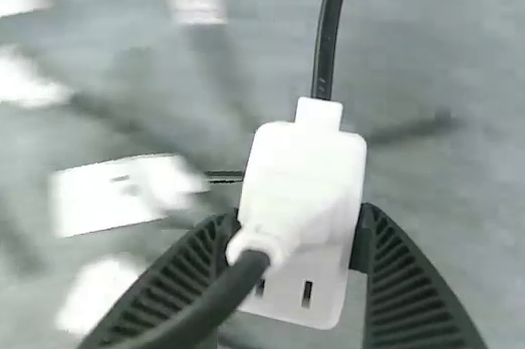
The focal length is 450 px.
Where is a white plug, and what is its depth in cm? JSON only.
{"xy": [300, 202], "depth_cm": 12.0}
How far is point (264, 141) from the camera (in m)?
0.126
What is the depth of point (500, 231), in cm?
22.7
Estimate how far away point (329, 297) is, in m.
0.124
